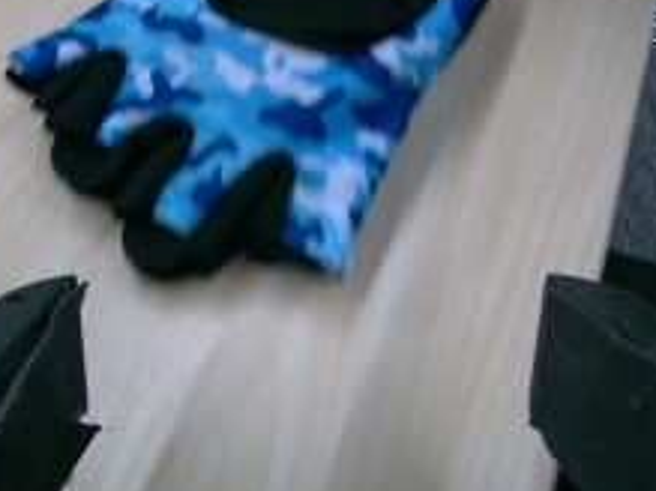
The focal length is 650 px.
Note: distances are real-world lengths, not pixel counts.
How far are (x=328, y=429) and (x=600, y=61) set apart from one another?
12.3 cm

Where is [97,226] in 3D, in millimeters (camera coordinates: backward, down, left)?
(-146, -5, 54)

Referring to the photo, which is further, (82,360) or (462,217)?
(462,217)

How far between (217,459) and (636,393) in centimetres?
7.5

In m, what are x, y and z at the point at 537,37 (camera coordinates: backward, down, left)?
(-0.184, -0.056, -0.056)

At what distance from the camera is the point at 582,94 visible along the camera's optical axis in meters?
0.174

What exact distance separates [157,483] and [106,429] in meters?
0.015

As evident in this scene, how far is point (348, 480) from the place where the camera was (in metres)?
0.121

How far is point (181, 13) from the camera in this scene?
0.491 feet

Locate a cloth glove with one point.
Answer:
(283, 73)

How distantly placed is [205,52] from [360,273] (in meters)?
0.060

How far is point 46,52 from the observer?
14.5 centimetres

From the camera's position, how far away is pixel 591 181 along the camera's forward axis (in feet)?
0.523

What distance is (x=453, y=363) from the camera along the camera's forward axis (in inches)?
5.26

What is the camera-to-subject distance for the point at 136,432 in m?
0.122

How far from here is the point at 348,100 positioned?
0.450ft

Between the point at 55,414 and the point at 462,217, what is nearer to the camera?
the point at 55,414

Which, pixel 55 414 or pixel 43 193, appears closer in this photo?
pixel 55 414
